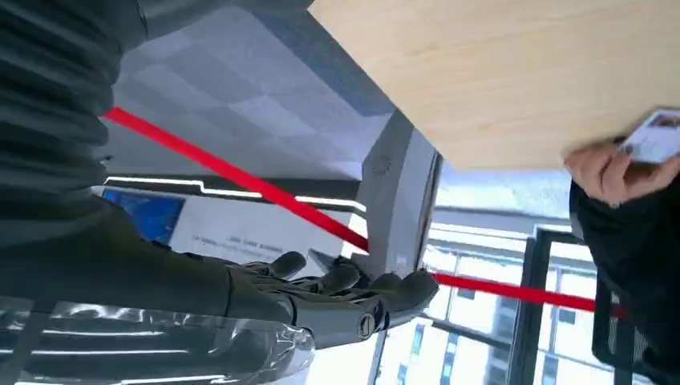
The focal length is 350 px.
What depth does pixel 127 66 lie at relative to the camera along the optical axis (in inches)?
91.69

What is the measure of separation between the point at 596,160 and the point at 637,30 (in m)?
0.181

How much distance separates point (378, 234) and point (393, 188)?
182 millimetres

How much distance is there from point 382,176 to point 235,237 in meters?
3.343

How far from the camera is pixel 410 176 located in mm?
1372

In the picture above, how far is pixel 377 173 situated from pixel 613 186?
997mm

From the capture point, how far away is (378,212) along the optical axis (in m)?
1.309

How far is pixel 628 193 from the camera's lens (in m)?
0.425

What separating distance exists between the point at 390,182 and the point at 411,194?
4.60 inches

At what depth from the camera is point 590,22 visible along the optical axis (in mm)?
272

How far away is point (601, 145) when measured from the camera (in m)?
0.416

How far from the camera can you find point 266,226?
13.244 feet

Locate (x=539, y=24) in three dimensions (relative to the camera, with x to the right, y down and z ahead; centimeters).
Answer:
(16.5, -14.2, 28.5)

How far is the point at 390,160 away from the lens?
1370 millimetres

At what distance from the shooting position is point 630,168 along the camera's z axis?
0.427 meters

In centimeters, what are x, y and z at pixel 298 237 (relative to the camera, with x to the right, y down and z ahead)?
(-44.1, 44.2, 366.9)

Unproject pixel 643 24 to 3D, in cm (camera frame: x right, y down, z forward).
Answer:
(23.1, -13.0, 26.3)
